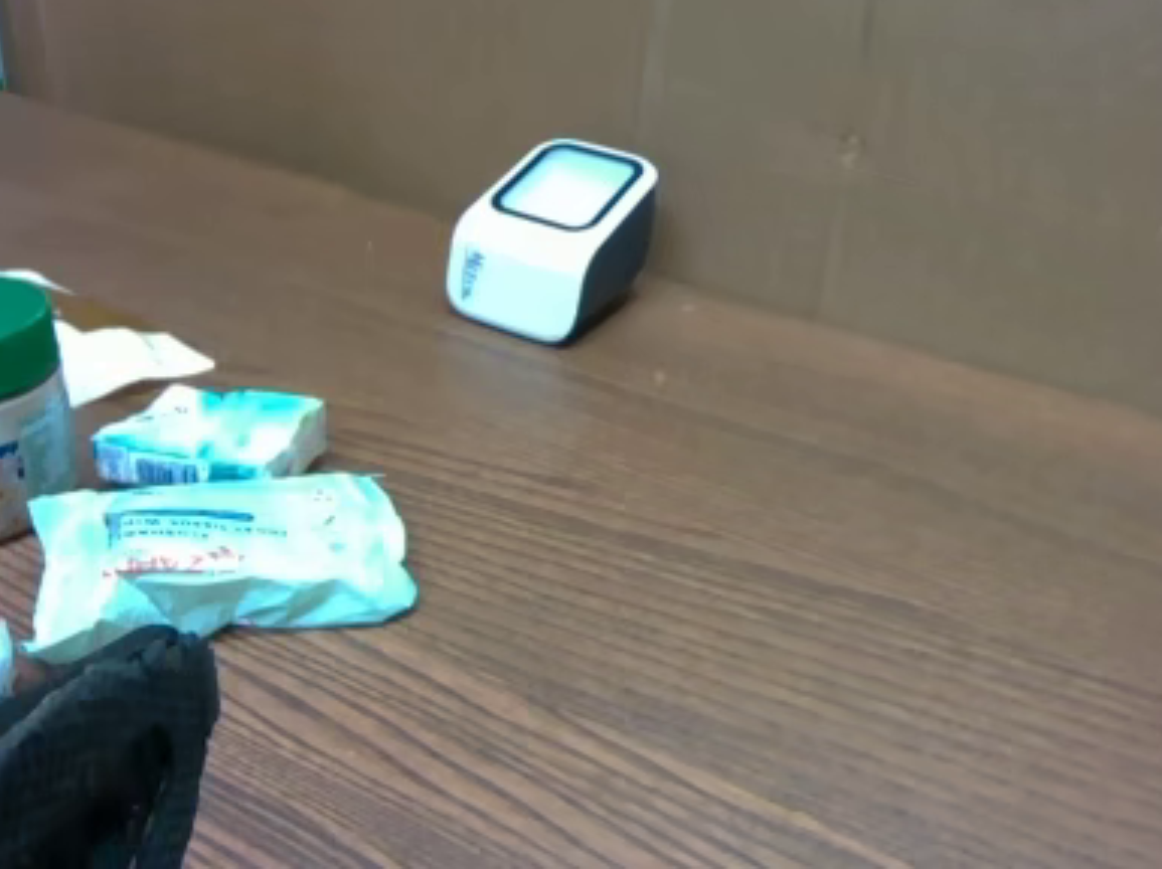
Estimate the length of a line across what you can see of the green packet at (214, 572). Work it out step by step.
Actual size ≈ 5.1 cm
Endpoints: (204, 488), (221, 626)
Size in pixels = √((221 − 204)² + (626 − 488)²) = 139 px
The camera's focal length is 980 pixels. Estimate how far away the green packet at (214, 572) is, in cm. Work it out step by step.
Depth = focal length × actual size / size in pixels = 980 × 5.1 / 139 = 36.0 cm
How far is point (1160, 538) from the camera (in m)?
0.47
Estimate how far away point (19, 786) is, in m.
0.07
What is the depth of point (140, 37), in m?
0.85
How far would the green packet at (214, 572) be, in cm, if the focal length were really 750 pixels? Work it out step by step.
Depth = focal length × actual size / size in pixels = 750 × 5.1 / 139 = 27.5 cm
